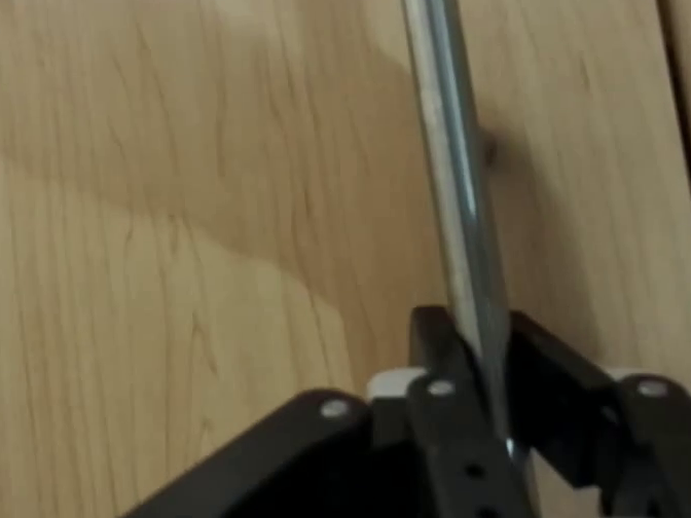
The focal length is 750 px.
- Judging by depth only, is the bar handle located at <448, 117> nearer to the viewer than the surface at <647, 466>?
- No
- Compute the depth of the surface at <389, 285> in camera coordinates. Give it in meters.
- I'd say 0.205 meters.
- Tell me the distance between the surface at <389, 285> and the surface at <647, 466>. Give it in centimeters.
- It comes to 11.1 centimeters.
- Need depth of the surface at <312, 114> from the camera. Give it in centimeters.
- It's roughly 21.5 centimeters from the lens.
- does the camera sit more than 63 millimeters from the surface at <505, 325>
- Yes
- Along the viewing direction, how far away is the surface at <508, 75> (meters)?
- Its depth is about 0.197 meters.
